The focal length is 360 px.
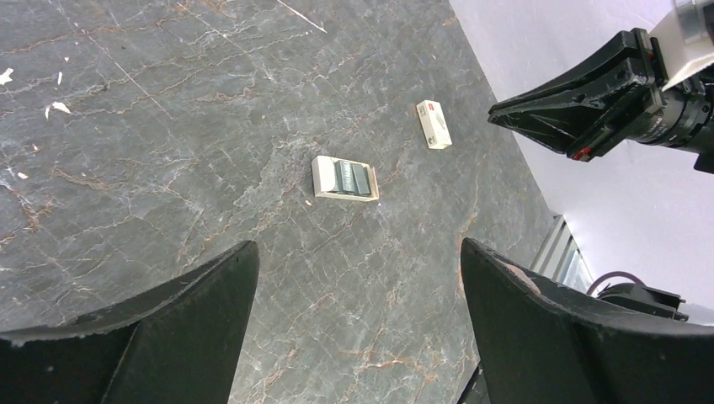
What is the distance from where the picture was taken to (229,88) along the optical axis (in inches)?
10.46

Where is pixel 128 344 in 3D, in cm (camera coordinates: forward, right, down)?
(6.6, -4.3, 2.6)

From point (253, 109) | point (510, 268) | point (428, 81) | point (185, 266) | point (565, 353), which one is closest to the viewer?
point (565, 353)

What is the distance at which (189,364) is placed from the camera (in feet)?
0.292

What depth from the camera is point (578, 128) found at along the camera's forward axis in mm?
325

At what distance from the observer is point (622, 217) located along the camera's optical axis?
60.8cm

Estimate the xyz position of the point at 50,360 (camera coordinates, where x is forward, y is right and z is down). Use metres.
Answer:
(0.050, -0.043, 0.022)

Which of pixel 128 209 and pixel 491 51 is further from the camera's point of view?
pixel 491 51

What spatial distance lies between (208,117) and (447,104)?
1.097 feet

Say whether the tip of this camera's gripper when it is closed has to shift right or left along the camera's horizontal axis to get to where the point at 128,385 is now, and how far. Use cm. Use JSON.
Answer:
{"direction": "left", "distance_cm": 4.1}

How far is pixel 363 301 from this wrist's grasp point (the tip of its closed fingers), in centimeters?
15.5

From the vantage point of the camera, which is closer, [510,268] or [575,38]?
[510,268]

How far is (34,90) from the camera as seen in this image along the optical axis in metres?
0.186

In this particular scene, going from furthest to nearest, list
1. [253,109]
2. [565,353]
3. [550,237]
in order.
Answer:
1. [550,237]
2. [253,109]
3. [565,353]

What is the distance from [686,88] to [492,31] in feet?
1.258

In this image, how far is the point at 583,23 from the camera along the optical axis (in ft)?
1.771

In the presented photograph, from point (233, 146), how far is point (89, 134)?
8.2 centimetres

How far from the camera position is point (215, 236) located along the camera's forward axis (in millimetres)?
228

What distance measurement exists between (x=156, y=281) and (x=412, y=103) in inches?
12.95

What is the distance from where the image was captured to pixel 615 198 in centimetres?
60.3

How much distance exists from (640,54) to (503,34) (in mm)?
373

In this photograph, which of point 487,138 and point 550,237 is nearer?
point 487,138

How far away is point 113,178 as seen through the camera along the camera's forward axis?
0.199 metres

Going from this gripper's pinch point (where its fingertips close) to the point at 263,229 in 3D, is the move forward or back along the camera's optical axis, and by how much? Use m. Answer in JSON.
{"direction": "forward", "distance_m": 0.102}

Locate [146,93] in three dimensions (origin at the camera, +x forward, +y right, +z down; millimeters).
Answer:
(225, -134, -68)

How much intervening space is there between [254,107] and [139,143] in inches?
3.51

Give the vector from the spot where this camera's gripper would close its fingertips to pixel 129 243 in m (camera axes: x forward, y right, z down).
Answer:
(0.045, -0.124, 0.003)
